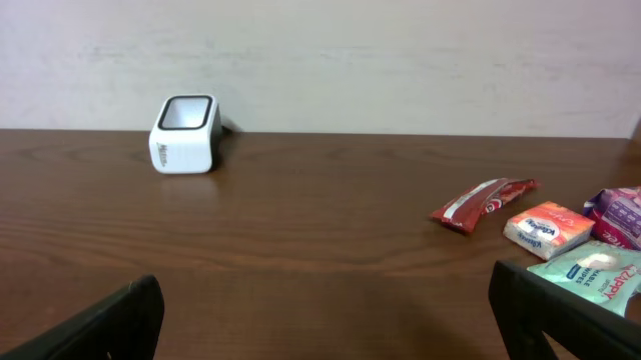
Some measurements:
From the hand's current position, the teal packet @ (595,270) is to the right.
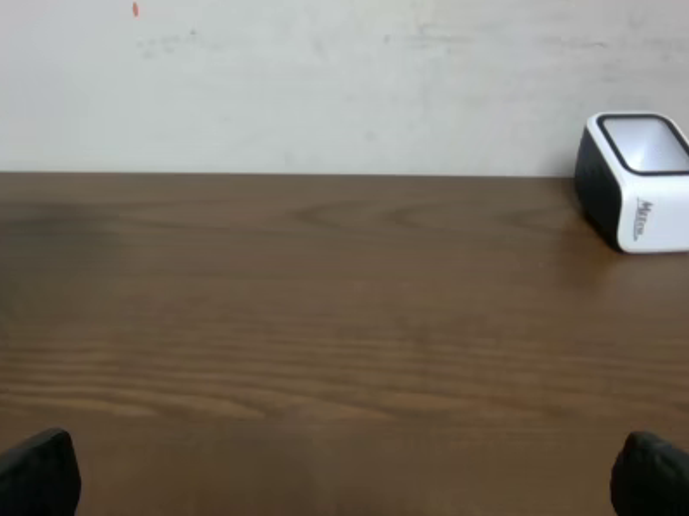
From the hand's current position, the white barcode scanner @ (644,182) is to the right.
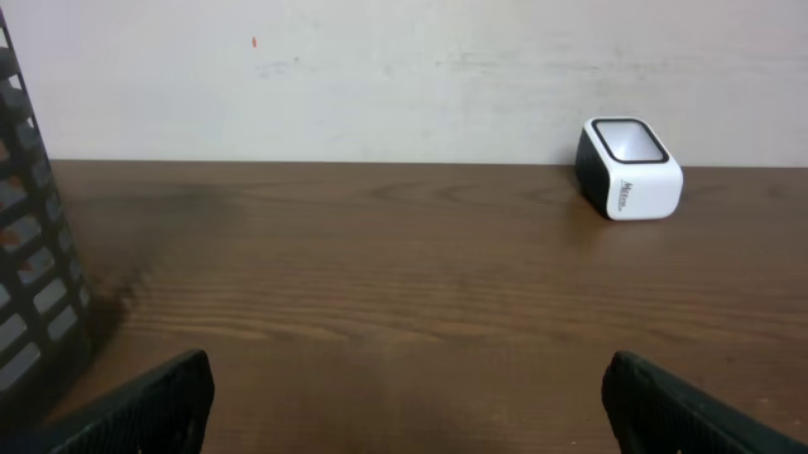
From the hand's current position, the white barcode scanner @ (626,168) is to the right.
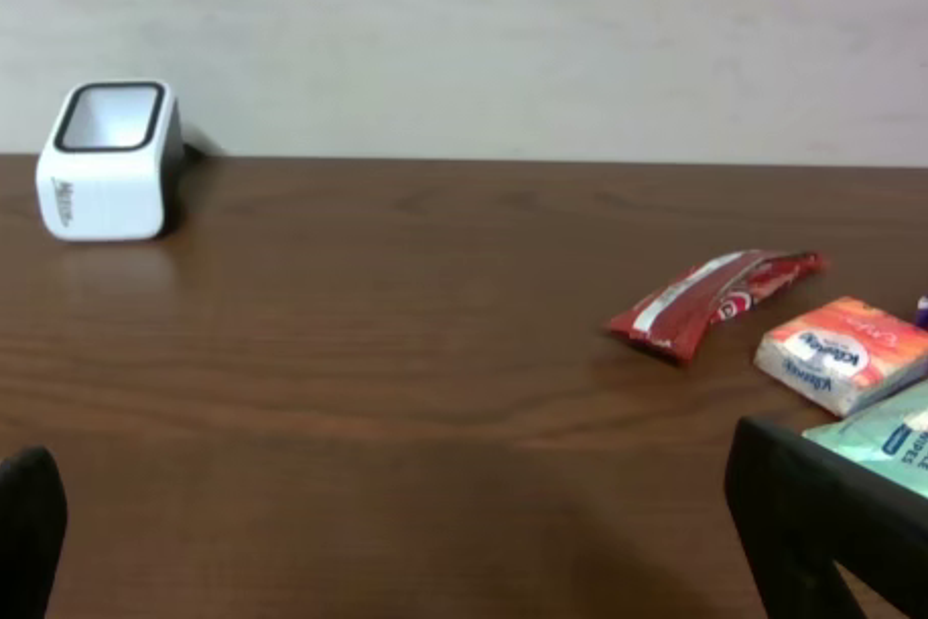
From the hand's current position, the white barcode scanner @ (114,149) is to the left.
